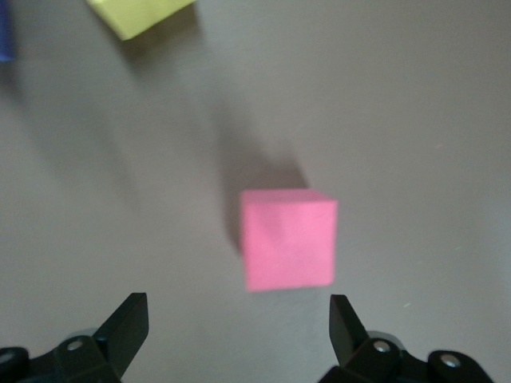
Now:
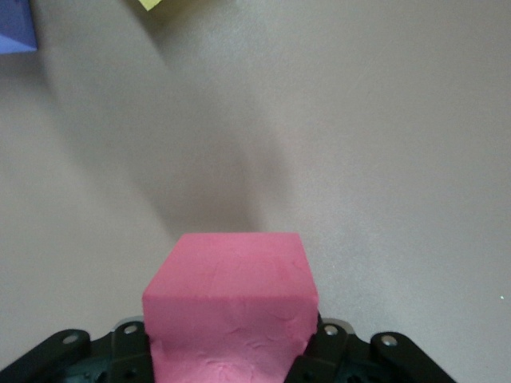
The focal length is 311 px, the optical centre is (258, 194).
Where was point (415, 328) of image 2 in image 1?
hidden
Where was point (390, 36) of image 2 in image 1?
[331, 88]
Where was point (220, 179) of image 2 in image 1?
[180, 195]
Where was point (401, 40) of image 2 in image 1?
[340, 93]
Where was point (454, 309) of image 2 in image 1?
[369, 314]
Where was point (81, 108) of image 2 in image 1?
[51, 120]
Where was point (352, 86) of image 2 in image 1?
[299, 126]
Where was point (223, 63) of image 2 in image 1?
[191, 94]
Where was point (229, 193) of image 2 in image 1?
[187, 208]
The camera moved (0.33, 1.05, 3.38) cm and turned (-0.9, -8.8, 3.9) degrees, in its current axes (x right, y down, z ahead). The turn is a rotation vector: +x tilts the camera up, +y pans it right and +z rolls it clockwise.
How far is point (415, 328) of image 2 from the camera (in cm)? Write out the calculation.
Same point in image 1: hidden, so can't triangulate
Estimated depth ≈ 24.1 cm
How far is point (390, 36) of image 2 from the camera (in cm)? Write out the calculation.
Same point in image 1: (331, 88)
Lens distortion: small
Corrected for the turn = (331, 88) rotated by (0.9, 8.8, -3.9) degrees = (376, 71)
Parallax in y = 71 − 36 = 35 px
Pixels from centre = 71 − 194 = -123 px
Depth = (focal length × move down − pixels from centre × move ahead) / parallax = (311 × 1.05 − (-123) × 3.38) / 35 = (326.55 − (-415.74)) / 35 = 742.29 / 35 = 21.2 cm
